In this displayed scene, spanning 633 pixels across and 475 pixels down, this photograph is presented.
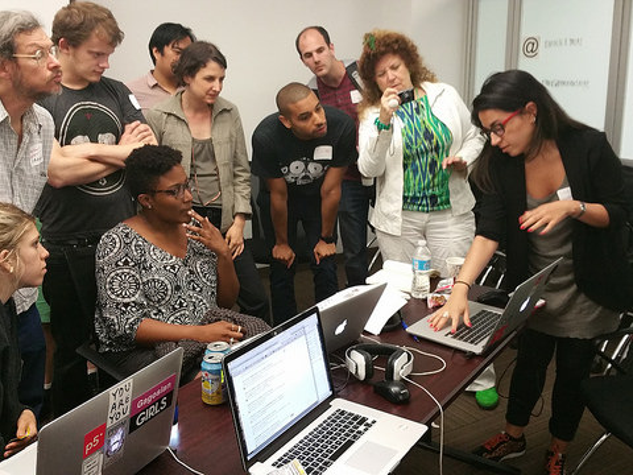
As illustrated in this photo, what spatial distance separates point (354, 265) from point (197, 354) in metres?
1.56

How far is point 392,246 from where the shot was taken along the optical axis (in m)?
2.83

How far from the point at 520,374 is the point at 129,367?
1.47 meters

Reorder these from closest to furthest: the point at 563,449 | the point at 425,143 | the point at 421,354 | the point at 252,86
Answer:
the point at 421,354 < the point at 563,449 < the point at 425,143 < the point at 252,86

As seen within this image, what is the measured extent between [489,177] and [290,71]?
10.0 feet

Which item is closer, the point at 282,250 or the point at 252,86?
the point at 282,250

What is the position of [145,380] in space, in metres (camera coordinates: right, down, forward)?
(-0.36, 0.30, 1.25)

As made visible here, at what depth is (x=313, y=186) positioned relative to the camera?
123 inches

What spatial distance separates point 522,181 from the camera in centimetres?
210

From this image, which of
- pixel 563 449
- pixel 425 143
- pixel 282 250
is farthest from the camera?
pixel 282 250

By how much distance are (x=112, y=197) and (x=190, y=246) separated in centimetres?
46

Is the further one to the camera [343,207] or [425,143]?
[343,207]

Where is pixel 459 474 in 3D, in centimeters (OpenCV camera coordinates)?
(58, 96, 238)

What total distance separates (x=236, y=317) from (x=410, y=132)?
1188 mm

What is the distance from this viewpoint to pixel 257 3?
464cm

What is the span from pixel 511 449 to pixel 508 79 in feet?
4.84

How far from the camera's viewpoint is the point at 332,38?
509cm

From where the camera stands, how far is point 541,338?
224 centimetres

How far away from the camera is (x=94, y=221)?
2.44 metres

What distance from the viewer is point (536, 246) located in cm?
216

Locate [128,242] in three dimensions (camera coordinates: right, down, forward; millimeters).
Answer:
(-648, 16, 2068)

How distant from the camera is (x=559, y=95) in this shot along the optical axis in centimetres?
488

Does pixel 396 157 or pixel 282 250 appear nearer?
pixel 396 157
